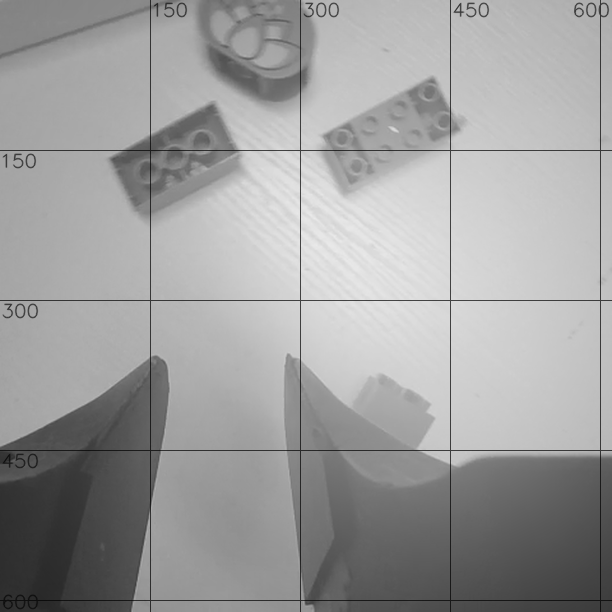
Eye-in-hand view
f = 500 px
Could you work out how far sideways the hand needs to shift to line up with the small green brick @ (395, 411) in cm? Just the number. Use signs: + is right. 7.9
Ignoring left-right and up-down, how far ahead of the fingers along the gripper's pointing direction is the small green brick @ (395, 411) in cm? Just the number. 3.7
